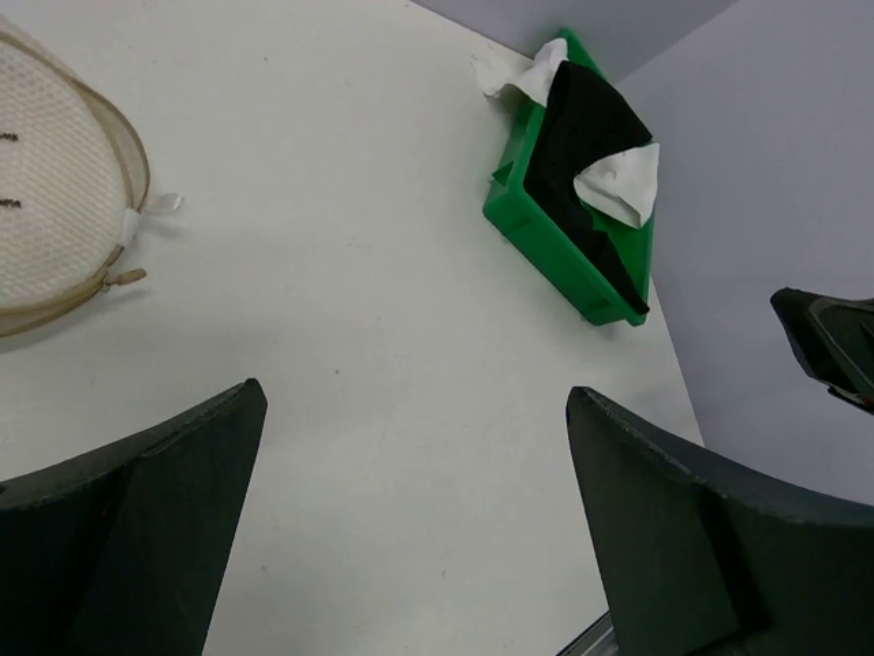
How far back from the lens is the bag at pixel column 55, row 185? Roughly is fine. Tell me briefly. From the lens, the bag at pixel column 55, row 185 is about 28 cm away.
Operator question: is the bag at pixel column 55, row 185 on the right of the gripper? nope
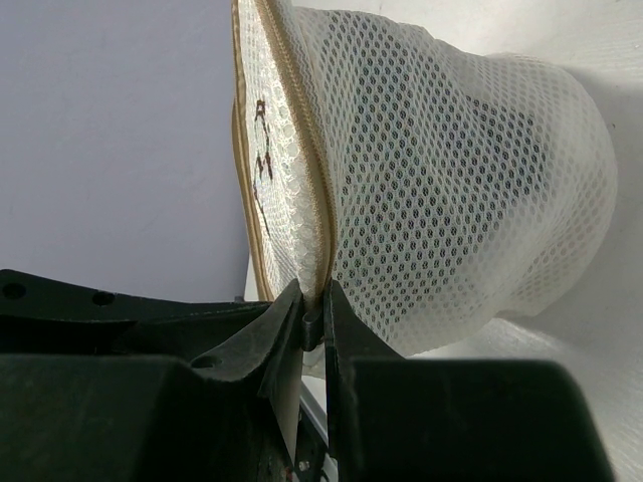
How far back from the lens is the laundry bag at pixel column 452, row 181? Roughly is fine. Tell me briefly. From the lens, the laundry bag at pixel column 452, row 181 is about 15 cm away.
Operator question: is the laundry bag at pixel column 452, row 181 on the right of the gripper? yep
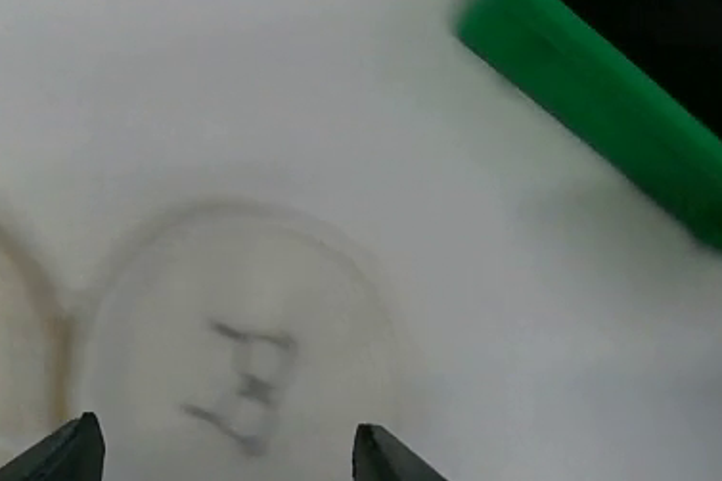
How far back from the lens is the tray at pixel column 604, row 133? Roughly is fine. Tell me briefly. From the lens, the tray at pixel column 604, row 133 is about 39 cm away.
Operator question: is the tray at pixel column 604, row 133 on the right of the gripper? yep
